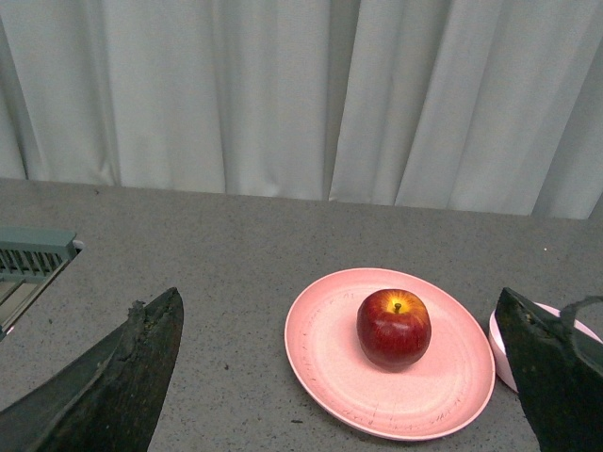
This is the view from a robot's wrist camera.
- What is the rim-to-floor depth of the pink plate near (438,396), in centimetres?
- 2.3 centimeters
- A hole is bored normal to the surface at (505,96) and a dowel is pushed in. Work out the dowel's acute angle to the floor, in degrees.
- 3°
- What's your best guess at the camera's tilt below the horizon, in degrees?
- 32°
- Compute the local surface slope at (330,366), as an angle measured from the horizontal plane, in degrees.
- 2°
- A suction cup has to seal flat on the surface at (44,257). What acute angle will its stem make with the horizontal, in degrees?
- 1°
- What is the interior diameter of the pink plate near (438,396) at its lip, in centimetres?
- 21.6 centimeters
